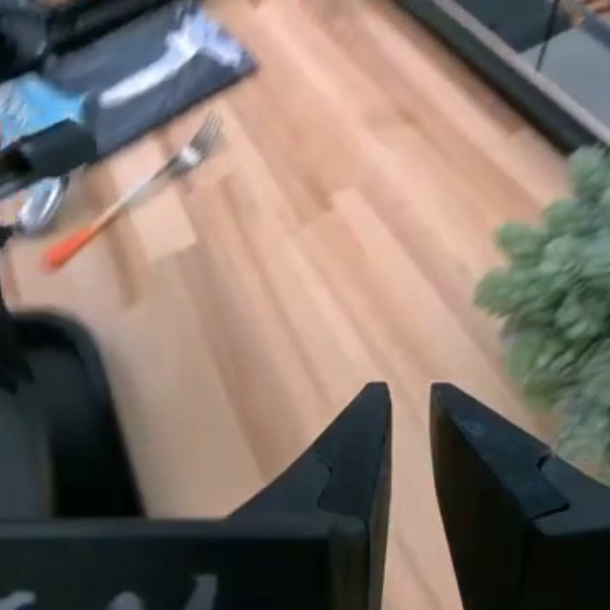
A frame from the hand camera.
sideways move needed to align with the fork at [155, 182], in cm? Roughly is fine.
Left 18 centimeters

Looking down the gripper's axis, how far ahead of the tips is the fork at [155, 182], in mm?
352 millimeters

